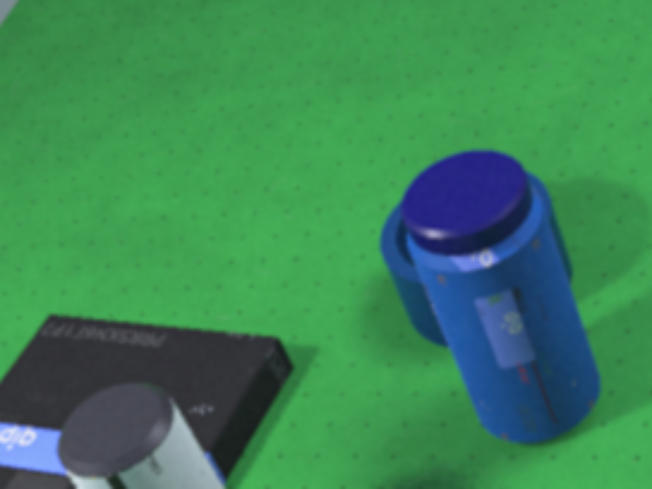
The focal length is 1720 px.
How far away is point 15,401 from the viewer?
3.132 ft

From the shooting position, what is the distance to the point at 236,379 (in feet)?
2.975

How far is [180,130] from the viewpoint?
3.765 ft

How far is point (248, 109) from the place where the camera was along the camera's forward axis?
1141 millimetres

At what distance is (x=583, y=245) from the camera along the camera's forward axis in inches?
36.61

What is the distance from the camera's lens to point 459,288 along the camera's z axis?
0.766m

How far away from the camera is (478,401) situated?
82.6 centimetres

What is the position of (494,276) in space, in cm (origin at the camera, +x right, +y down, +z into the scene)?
(7.5, 1.4, 75.9)

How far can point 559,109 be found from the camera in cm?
102.9

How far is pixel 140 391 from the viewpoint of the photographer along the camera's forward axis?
0.750 metres

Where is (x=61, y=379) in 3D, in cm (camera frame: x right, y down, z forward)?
(-14.3, 7.4, 95.6)
